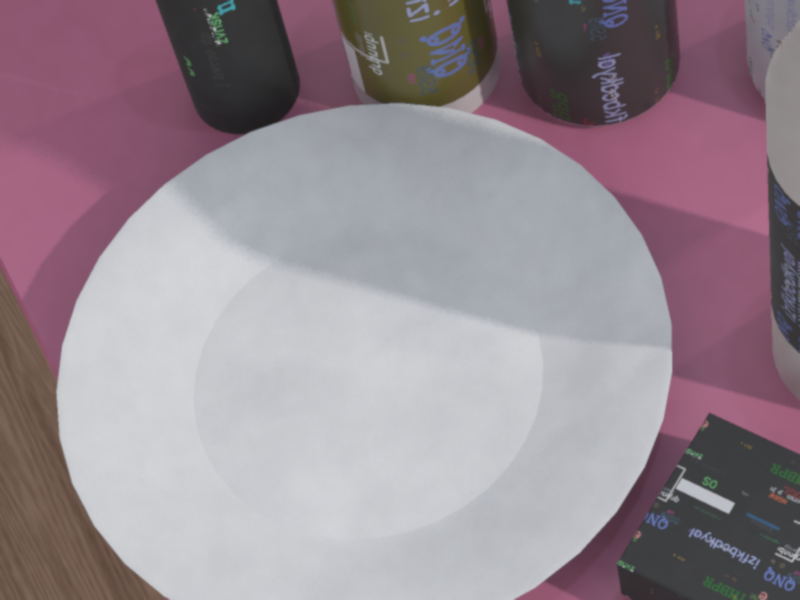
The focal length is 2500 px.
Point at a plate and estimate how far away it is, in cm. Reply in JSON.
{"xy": [365, 364], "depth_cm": 107.8}
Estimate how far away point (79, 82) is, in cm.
118.4
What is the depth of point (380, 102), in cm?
113.5
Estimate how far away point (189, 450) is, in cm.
106.6
